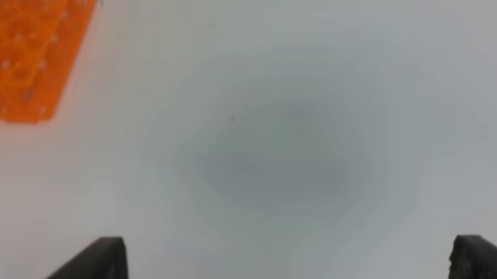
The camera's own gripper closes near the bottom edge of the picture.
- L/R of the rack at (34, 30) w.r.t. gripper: Left
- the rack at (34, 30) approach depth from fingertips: 356 mm
